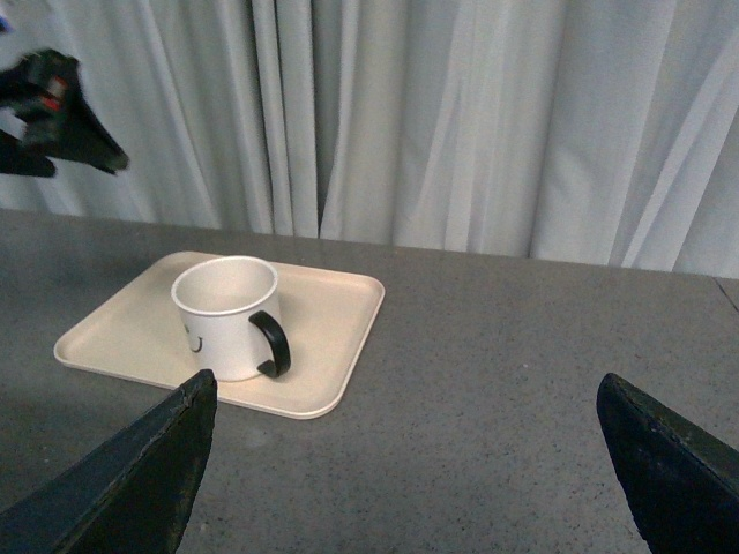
Of the two upright gridlines in a rule-of-thirds overlay, which one, left or right, is closer to the mug?
Answer:
left
Could the gripper sweep through the whole left half of the photo and hit the mug?
Answer:
yes
To measure how far the handle is from the gripper, holding the tape's zero end at the gripper, which way would the tape run as seen from the camera, left or right?
Answer:
left
